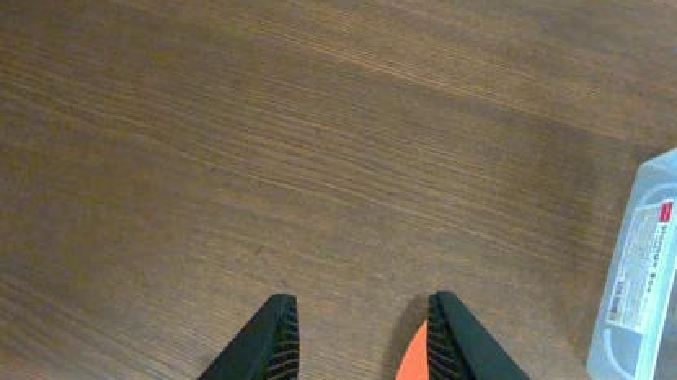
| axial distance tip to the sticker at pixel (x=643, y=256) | 0.20 m |
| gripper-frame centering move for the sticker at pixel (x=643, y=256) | 0.18 m to the right; 0.15 m down |
